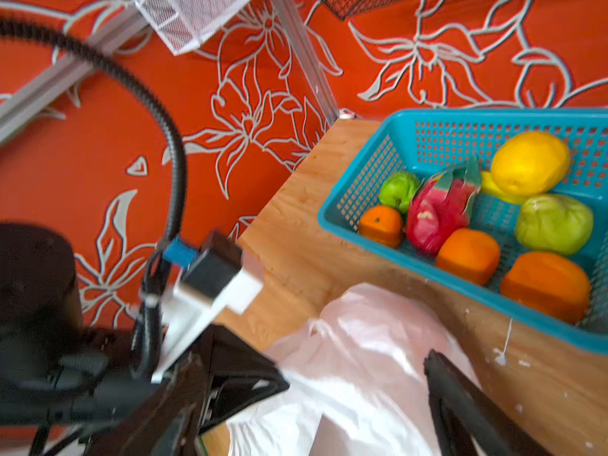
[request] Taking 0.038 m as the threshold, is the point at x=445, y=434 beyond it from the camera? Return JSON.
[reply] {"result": true}
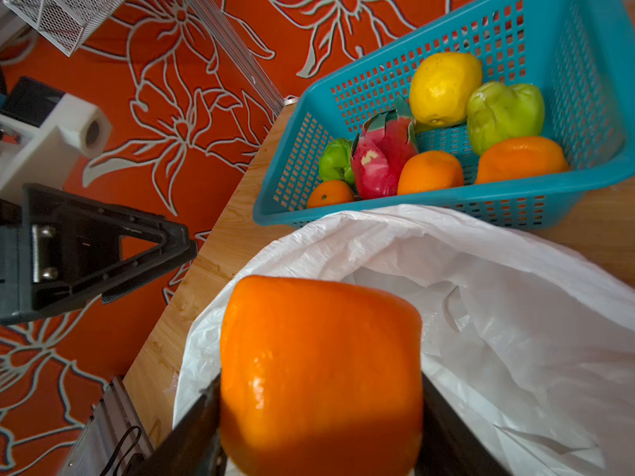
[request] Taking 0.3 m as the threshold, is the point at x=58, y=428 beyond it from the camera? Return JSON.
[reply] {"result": true}
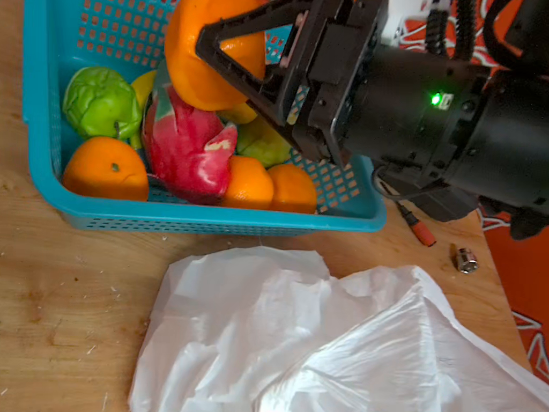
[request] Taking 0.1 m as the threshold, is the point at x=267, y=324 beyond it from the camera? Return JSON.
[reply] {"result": true}
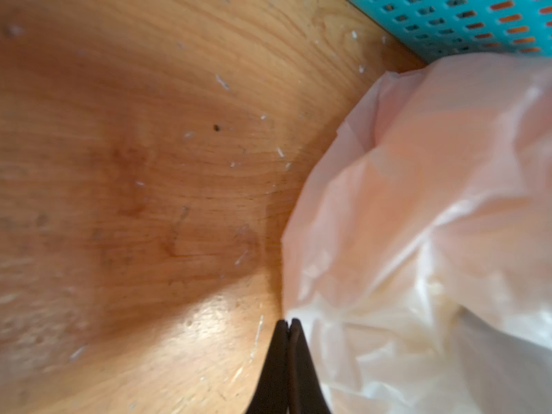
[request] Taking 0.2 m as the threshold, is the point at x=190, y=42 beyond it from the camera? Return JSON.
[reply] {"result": false}
